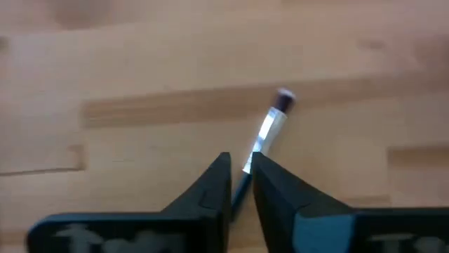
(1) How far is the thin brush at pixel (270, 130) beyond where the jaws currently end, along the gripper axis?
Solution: 3.1 cm
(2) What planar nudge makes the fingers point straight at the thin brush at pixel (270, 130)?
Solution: Right: 1.8 cm; up: 0.5 cm
